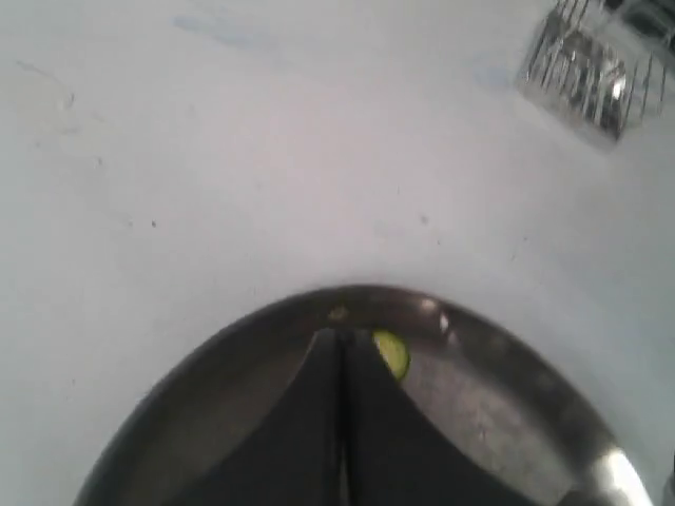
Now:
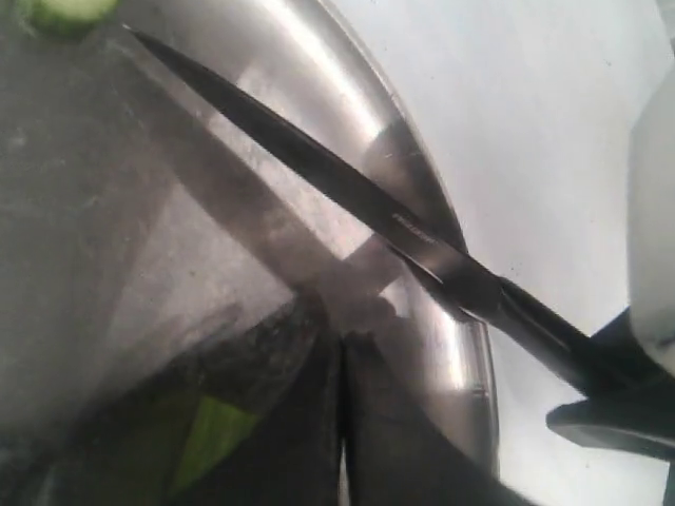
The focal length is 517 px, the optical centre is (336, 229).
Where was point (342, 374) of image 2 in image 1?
on the gripper
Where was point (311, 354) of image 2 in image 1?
on the gripper
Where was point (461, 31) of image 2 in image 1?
[593, 287]
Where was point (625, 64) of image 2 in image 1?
out of view
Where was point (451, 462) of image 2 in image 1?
on the gripper
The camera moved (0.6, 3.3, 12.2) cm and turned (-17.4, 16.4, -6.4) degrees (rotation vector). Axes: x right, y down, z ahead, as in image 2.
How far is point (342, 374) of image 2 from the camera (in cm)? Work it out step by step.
Same point in image 1: it moves with the camera, so can't triangulate
Depth ≈ 9.5 cm
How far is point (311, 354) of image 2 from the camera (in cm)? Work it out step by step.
Same point in image 1: it moves with the camera, so can't triangulate
Depth ≈ 10.1 cm
